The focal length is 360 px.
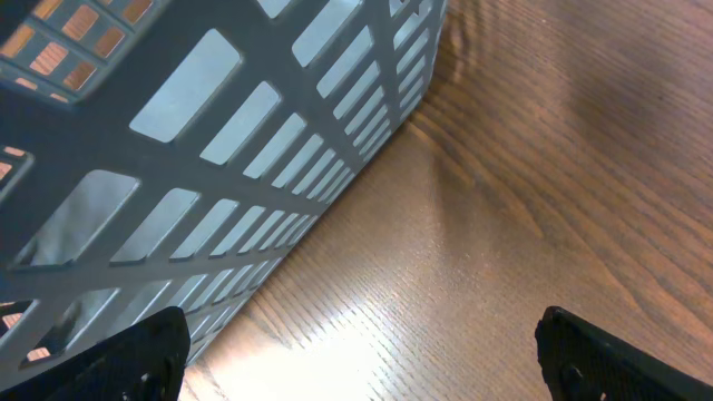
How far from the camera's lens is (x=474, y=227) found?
26.0 centimetres

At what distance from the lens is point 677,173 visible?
23.9 cm

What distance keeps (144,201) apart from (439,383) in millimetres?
232

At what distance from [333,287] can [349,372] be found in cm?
6.1

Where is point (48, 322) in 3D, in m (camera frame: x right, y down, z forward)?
(-0.076, 0.030, 0.088)

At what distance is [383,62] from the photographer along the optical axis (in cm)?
14.0

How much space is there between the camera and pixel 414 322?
25.8cm

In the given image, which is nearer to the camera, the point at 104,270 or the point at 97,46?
the point at 104,270

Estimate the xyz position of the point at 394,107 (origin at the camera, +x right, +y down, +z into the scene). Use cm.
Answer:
(2.0, -5.2, 20.0)

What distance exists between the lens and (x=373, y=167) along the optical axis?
282 mm

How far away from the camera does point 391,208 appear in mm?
274

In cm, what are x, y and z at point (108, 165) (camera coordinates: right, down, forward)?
(-4.9, -0.7, 7.0)

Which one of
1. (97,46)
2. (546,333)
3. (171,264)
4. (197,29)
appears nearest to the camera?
(197,29)

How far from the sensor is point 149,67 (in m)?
0.063

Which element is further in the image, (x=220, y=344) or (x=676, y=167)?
(x=220, y=344)

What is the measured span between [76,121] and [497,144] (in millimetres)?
257

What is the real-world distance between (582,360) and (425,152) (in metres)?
0.214

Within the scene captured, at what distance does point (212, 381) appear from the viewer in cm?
28.0

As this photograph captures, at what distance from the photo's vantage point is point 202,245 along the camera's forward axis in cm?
12.3

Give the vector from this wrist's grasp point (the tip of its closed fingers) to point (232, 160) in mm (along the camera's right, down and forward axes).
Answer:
(-35, -45, 7)

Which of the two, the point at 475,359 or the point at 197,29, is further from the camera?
the point at 475,359

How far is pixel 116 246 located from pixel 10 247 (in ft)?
0.078

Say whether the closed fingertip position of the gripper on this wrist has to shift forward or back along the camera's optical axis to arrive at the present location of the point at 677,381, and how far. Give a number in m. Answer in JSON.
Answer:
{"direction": "back", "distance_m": 0.037}

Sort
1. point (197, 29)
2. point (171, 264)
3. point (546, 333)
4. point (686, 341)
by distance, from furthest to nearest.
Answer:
point (686, 341) > point (171, 264) > point (546, 333) > point (197, 29)

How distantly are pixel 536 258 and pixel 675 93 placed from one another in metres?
0.149

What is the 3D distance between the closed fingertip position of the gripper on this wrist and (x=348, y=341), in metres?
0.183

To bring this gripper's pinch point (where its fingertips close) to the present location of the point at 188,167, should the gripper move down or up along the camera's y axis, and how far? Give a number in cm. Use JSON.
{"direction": "up", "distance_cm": 4.2}
